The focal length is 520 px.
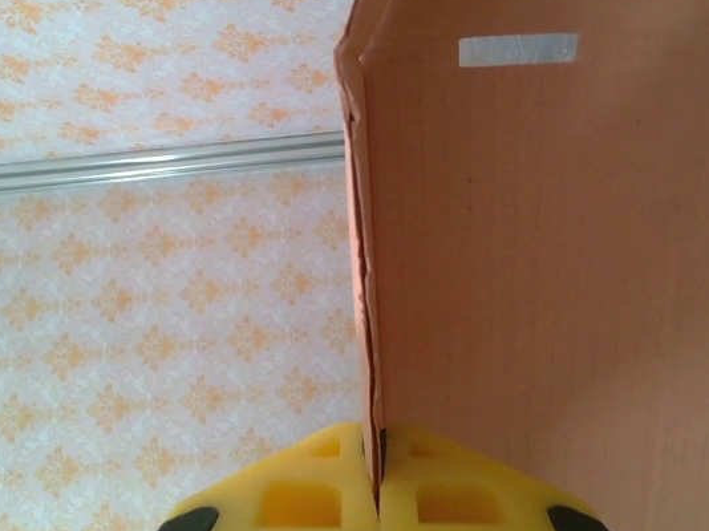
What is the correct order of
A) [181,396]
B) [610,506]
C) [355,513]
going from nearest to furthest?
1. [355,513]
2. [610,506]
3. [181,396]

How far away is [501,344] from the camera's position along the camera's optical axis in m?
0.11

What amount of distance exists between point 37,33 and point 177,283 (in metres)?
0.33

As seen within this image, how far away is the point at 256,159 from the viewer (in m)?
0.74

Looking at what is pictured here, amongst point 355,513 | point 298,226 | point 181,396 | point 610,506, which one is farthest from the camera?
point 298,226

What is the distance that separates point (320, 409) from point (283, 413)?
0.05 metres

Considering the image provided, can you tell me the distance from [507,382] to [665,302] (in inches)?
1.46

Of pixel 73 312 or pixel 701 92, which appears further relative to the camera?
pixel 73 312

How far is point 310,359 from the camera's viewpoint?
0.69 meters

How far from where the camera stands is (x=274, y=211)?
0.74 m

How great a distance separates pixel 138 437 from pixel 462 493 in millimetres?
693

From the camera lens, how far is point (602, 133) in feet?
0.31

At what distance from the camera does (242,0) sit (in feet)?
1.58

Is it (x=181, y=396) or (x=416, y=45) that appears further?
(x=181, y=396)

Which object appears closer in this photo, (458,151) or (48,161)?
(458,151)

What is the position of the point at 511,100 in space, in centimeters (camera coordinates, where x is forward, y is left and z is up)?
(9.2, -2.8, 3.0)

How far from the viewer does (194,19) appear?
502mm

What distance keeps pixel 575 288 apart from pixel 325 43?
51.2cm

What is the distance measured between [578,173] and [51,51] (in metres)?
0.59

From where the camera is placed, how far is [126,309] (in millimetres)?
716

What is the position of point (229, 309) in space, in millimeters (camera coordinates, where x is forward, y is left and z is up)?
(710, 168, -60)

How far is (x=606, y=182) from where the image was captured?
0.10 metres

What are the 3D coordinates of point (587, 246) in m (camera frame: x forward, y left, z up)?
(0.100, -0.046, 0.004)
